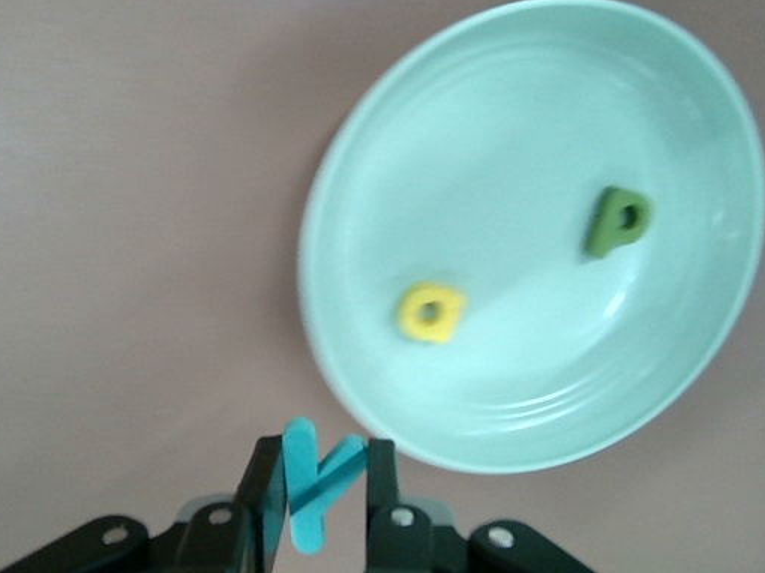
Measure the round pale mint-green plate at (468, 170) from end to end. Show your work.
True size ≈ 19.9 cm
Endpoints: (531, 0), (531, 468)
Size in the image = 468 - 0 = 468 px
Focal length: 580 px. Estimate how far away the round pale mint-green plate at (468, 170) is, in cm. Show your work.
Depth = focal length × true size / size in the image = 580 × 19.9 / 468 = 24.7 cm
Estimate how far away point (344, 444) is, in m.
0.157
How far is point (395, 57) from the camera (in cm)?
22.5
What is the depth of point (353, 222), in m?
0.233
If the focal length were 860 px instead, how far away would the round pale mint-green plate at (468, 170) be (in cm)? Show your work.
Depth = focal length × true size / size in the image = 860 × 19.9 / 468 = 36.6 cm
